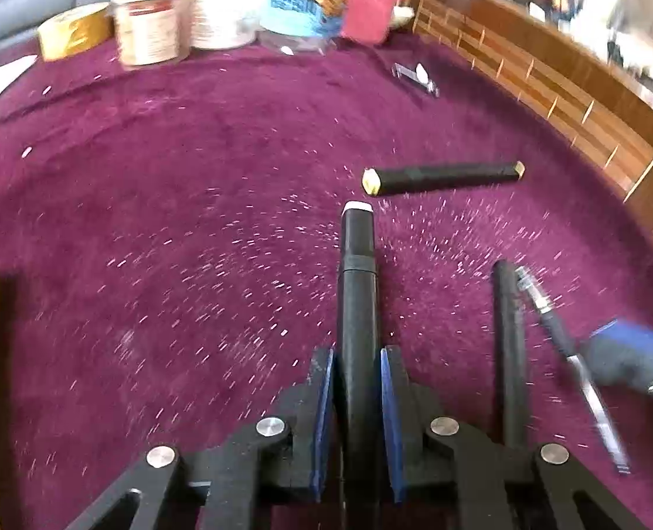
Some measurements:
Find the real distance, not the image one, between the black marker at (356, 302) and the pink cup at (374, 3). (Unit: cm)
40.2 cm

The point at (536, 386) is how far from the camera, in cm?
16.1 cm

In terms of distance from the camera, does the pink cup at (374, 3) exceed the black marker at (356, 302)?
yep

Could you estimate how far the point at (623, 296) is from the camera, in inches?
8.4 in

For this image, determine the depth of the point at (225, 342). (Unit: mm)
155 mm

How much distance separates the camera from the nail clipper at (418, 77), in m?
0.352 m

